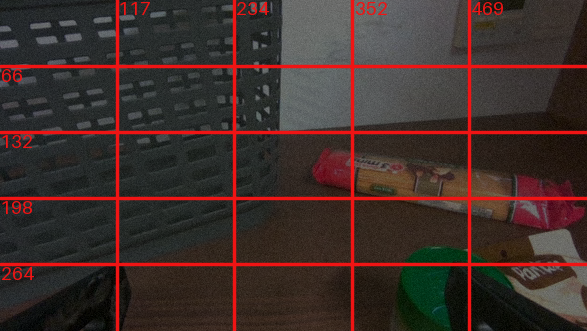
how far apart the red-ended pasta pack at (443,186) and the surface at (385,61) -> 0.293 metres.
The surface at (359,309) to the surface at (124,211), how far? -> 0.233 metres.
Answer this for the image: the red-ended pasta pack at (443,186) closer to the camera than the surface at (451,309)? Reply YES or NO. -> NO.
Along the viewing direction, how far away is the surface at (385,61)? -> 0.569 metres.
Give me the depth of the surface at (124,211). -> 0.284 metres.
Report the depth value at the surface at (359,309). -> 0.271 metres.
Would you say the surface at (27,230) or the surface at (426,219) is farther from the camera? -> The surface at (426,219).
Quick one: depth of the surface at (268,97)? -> 0.286 metres.
